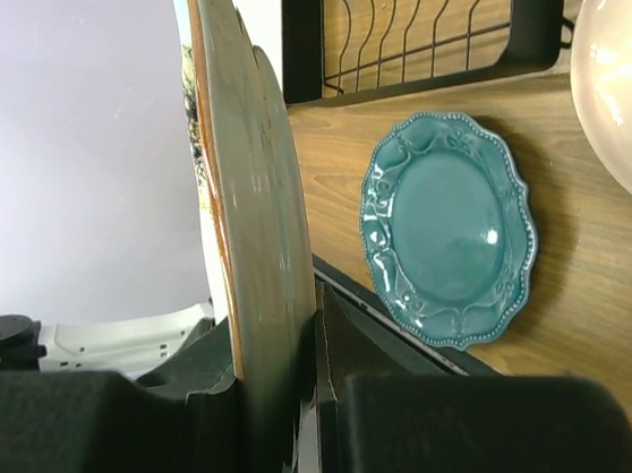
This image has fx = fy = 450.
Depth-wise, the spot at x=494, y=241 or the spot at x=330, y=5: which comes first? -> spot at x=494, y=241
Checking: how far is the spot at x=310, y=334 from my camera right now? Give it in inches. Just the number. -> 4.1
Estimate the camera's range to the spot at x=314, y=147. Give it in inches. Just the number. -> 23.1
The spot at x=330, y=5 and the spot at x=527, y=192: distance? Give it in inches. Just the number. -> 12.6
